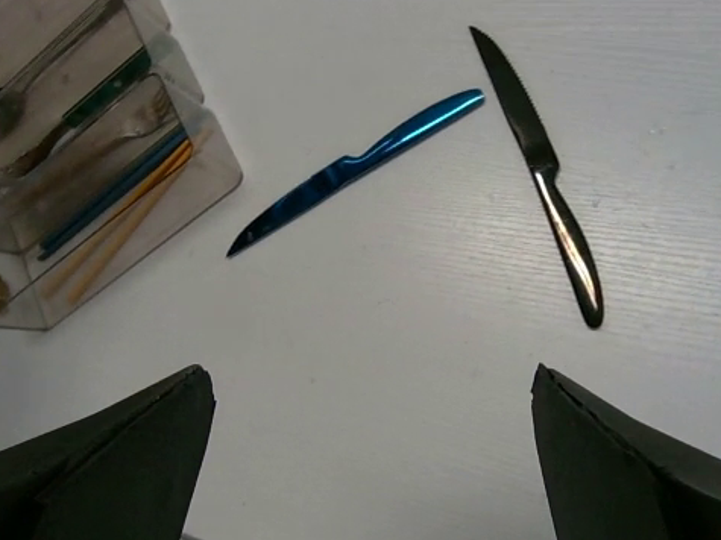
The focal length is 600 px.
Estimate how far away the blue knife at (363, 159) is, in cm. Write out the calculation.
Actual size: about 20.1 cm
Endpoints: (237, 237), (478, 90)
Size in pixels = sqrt((478 - 237)^2 + (237 - 90)^2) = 282 px
Depth = focal length * actual size / size in pixels = 600 * 20.1 / 282 = 42.8 cm
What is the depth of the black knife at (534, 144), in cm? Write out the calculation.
Actual size: about 19.3 cm
Endpoints: (494, 43), (602, 317)
Size in pixels = sqrt((602 - 494)^2 + (317 - 43)^2) = 295 px
Depth = focal length * actual size / size in pixels = 600 * 19.3 / 295 = 39.3 cm
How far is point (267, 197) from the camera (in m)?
0.441
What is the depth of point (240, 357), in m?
0.435
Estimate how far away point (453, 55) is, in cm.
40.2
